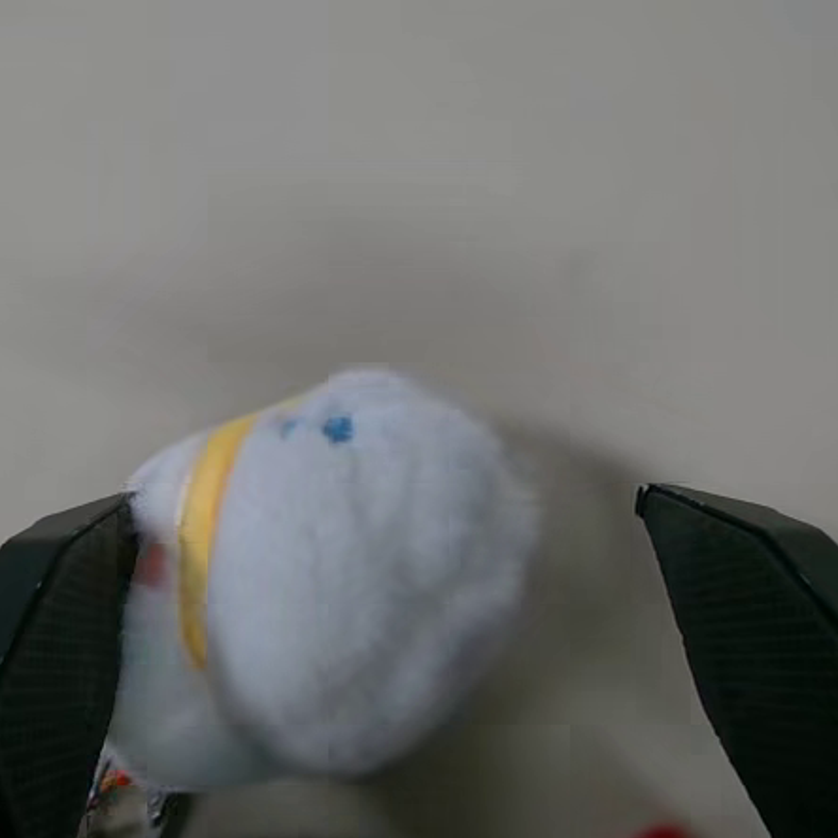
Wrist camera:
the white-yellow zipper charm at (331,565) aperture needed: 1.9 in
